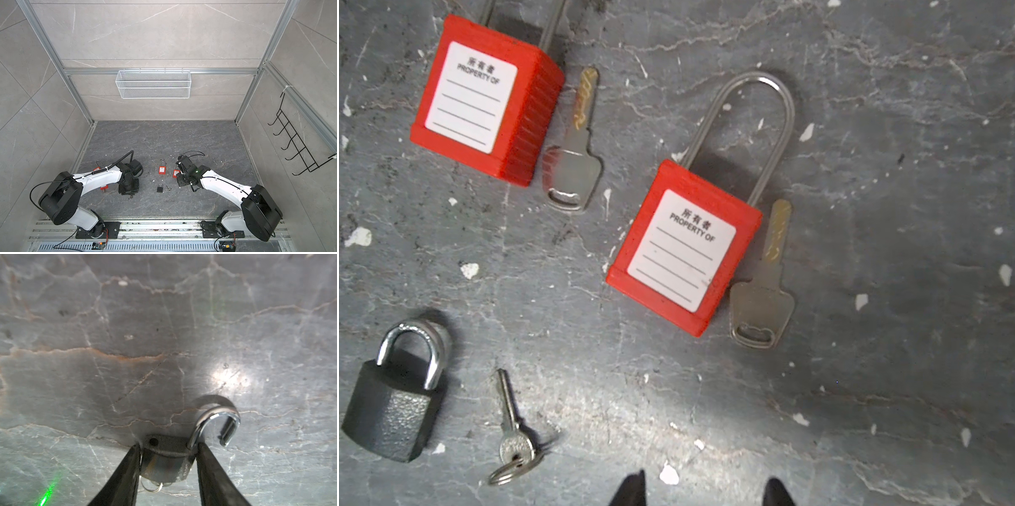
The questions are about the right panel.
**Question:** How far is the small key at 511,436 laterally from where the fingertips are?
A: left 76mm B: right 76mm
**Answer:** A

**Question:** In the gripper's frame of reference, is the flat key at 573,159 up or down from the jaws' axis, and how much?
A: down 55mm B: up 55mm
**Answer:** B

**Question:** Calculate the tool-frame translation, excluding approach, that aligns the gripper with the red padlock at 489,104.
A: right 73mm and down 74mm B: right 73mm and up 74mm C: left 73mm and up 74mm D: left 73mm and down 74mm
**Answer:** C

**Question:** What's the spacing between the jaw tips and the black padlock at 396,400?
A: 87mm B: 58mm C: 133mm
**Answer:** C

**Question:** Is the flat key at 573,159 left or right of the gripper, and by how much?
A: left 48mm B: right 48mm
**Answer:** A

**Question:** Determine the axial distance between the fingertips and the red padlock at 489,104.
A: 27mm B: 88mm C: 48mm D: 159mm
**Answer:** B

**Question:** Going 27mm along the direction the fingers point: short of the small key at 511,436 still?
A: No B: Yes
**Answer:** B

